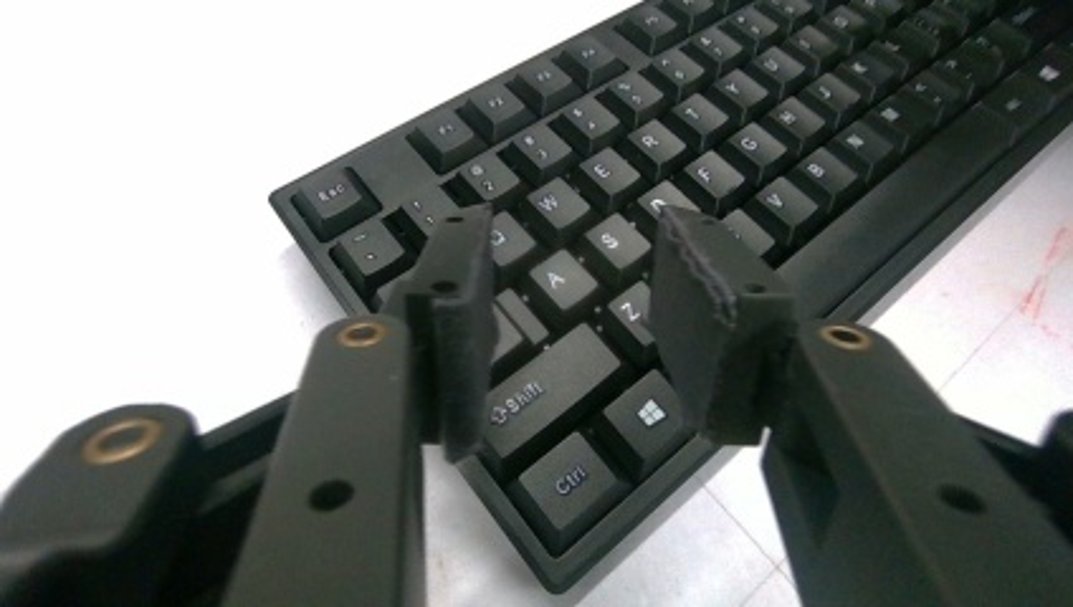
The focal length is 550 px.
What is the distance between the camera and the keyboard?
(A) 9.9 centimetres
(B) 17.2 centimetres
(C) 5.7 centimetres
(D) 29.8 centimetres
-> (B) 17.2 centimetres
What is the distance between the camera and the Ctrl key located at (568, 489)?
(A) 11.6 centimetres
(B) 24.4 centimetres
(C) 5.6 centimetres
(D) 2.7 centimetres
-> (A) 11.6 centimetres
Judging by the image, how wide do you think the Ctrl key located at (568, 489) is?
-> 2.0 centimetres
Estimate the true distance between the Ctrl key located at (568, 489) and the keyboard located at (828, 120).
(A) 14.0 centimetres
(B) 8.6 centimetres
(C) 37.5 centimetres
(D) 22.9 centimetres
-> (A) 14.0 centimetres
